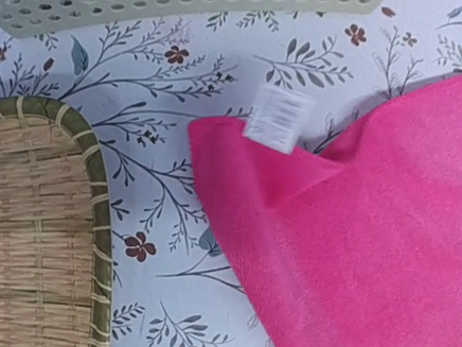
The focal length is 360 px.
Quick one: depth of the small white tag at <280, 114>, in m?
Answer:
0.224 meters
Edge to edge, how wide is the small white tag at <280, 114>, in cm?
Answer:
3.4 centimeters
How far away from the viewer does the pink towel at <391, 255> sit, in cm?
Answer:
21.7 centimeters
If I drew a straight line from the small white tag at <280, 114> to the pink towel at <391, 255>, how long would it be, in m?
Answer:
0.118 meters
